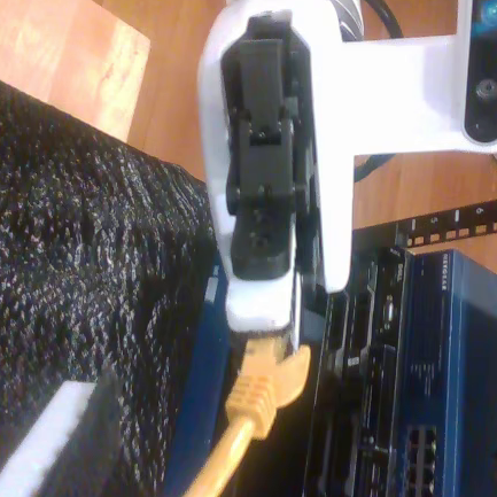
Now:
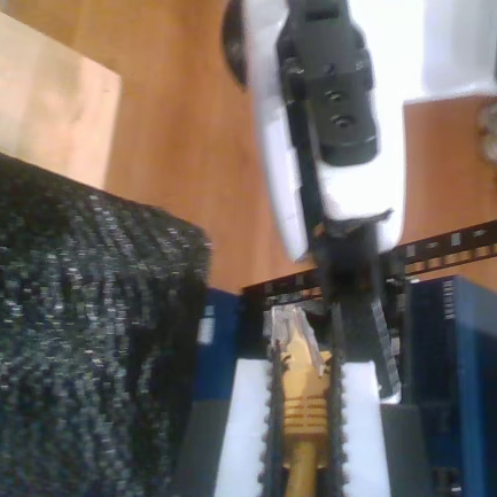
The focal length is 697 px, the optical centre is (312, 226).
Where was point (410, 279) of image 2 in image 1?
[411, 251]
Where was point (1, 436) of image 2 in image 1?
[16, 362]
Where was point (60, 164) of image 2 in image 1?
[88, 118]
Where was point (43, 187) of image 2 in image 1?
[72, 135]
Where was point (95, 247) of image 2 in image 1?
[117, 196]
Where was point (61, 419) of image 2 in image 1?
[72, 352]
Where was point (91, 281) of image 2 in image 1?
[111, 227]
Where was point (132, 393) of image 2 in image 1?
[139, 336]
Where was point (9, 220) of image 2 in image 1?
[41, 162]
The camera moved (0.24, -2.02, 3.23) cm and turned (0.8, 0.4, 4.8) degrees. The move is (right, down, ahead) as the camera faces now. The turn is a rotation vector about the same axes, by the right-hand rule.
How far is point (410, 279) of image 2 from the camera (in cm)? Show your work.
Same point in image 1: (411, 251)
Lens distortion: small
Corrected for the turn = (411, 251) rotated by (-0.8, -0.4, -4.8) degrees = (408, 253)
Shift in y = 253 − 279 = -26 px
Pixels from centre = 253 − 226 = 27 px
Depth = (focal length × move down − pixels from centre × move ahead) / shift = (697 × (-2.02) − 27 × 3.23) / (-26) = (-1407.94 − 87.21) / (-26) = -1495.15 / (-26) = 57.5 cm
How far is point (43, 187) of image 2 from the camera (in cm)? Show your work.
Same point in image 1: (72, 135)
Lens distortion: small
Corrected for the turn = (72, 135) rotated by (-0.8, -0.4, -4.8) degrees = (61, 165)
Shift in y = 165 − 187 = -22 px
Pixels from centre = 165 − 226 = -61 px
Depth = (focal length × move down − pixels from centre × move ahead) / shift = (697 × (-2.02) − (-61) × 3.23) / (-22) = (-1407.94 − (-197.03)) / (-22) = -1210.91 / (-22) = 55.0 cm
